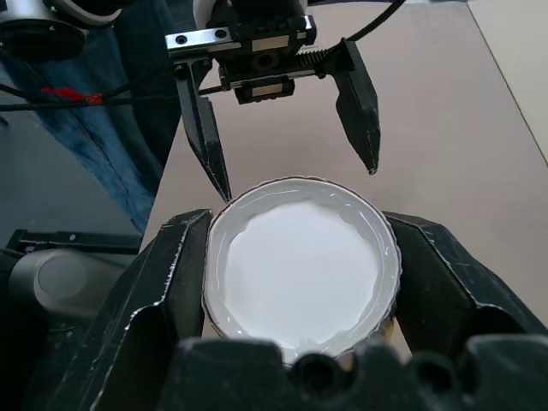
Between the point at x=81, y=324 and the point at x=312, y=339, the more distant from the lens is the point at x=81, y=324.
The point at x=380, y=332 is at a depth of 7.7cm.
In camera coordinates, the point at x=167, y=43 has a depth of 16.0cm.
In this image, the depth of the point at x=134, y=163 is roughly 81.4cm.
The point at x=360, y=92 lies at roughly 17.4cm from the camera.
